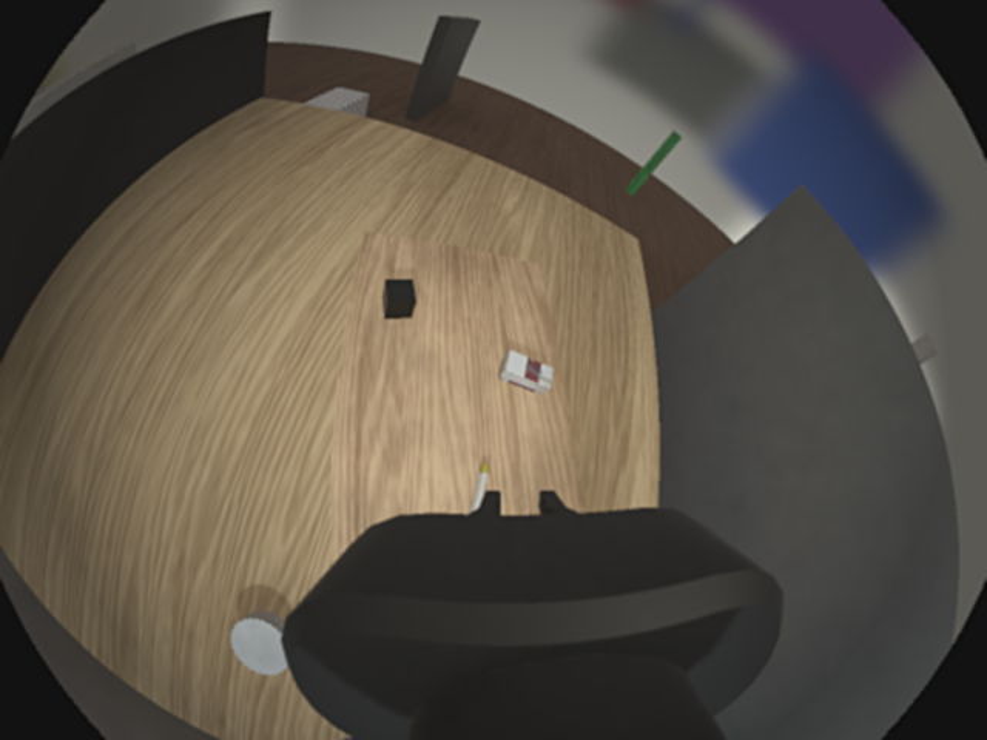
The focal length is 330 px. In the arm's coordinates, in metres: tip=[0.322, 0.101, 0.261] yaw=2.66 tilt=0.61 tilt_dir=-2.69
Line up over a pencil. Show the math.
Pencil: pixel (480, 486)
Where the gripper would land if lowered vertically: (430, 514)
Gap right in the image ≈ 0.050 m
Gap up in the image ≈ 0.033 m
Image right, in the arm's axes = (cos(yaw), sin(yaw)) = (cos(2.66), sin(2.66)) = (-0.886, 0.463)
Image up, in the arm's axes = (-sin(yaw), cos(yaw)) = (-0.463, -0.886)
Move = gap right × image right + gap up × image up = 0.050 × (-0.886, 0.463) + 0.033 × (-0.463, -0.886) = (-0.060, -0.006) m
New position = tip + move = (0.322, 0.101) + (-0.060, -0.006) = (0.262, 0.095) m
Distance to move = √((-0.060)² + (-0.006)²) = 0.060 m
Lined up before moving (within 0.02 m)? 0.060 ≥ 0.02, so no
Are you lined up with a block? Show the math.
Block: pixel (398, 298)
Where the gripper would land if lowered vertically: (430, 514)
Gap right in the image ≈ -0.067 m
Gap up in the image ≈ 0.231 m
Image right, in the arm's axes = (cos(yaw), sin(yaw)) = (cos(2.66), sin(2.66)) = (-0.886, 0.463)
Image up, in the arm's axes = (-sin(yaw), cos(yaw)) = (-0.463, -0.886)
Move = gap right × image right + gap up × image up = -0.067 × (-0.886, 0.463) + 0.231 × (-0.463, -0.886) = (-0.048, -0.236) m
New position = tip + move = (0.322, 0.101) + (-0.048, -0.236) = (0.274, -0.135) m
Distance to move = √((-0.048)² + (-0.236)²) = 0.241 m
Lined up (within 0.02 m)? 0.241 ≥ 0.02, so no
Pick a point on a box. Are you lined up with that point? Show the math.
Box: pixel (526, 372)
Where the gripper would land if lowered vertically: (430, 514)
Gap right in the image ≈ 0.101 m
Gap up in the image ≈ 0.172 m
Image right, in the arm's axes = (cos(yaw), sin(yaw)) = (cos(2.66), sin(2.66)) = (-0.886, 0.463)
Image up, in the arm's axes = (-sin(yaw), cos(yaw)) = (-0.463, -0.886)
Move = gap right × image right + gap up × image up = 0.101 × (-0.886, 0.463) + 0.172 × (-0.463, -0.886) = (-0.169, -0.106) m
New position = tip + move = (0.322, 0.101) + (-0.169, -0.106) = (0.153, -0.005) m
Distance to move = √((-0.169)² + (-0.106)²) = 0.199 m
Lined up (within 0.02 m)? 0.199 ≥ 0.02, so no
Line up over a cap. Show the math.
Cap: pixel (259, 642)
Where the gripper would land if lowered vertically: (430, 514)
Gap right in the image ≈ -0.161 m
Gap up in the image ≈ -0.150 m
Image right, in the arm's axes = (cos(yaw), sin(yaw)) = (cos(2.66), sin(2.66)) = (-0.886, 0.463)
Image up, in the arm's axes = (-sin(yaw), cos(yaw)) = (-0.463, -0.886)
Move = gap right × image right + gap up × image up = -0.161 × (-0.886, 0.463) + (-0.150) × (-0.463, -0.886) = (0.212, 0.058) m
New position = tip + move = (0.322, 0.101) + (0.212, 0.058) = (0.534, 0.159) m
Distance to move = √(0.212² + 0.058²) = 0.220 m
Lined up before moving (within 0.02 m)? 0.220 ≥ 0.02, so no
